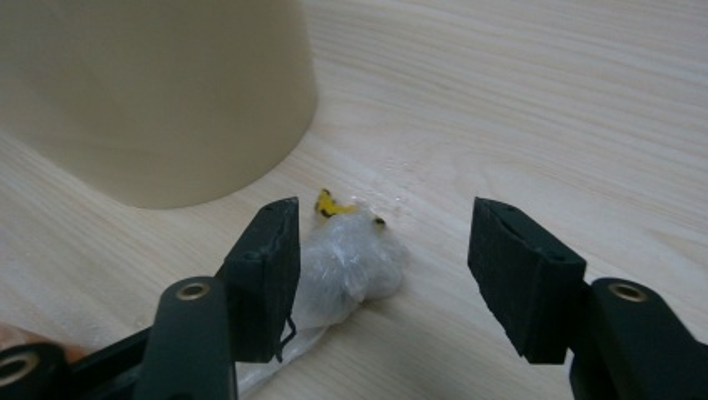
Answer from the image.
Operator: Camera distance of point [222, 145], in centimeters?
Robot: 14.7 cm.
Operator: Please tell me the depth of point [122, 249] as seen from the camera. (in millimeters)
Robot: 157 mm.
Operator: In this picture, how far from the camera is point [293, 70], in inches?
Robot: 6.3 in.
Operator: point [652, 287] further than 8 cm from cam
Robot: Yes.
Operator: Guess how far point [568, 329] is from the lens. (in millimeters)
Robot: 71 mm.
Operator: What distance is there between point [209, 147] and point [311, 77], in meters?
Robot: 0.067 m.
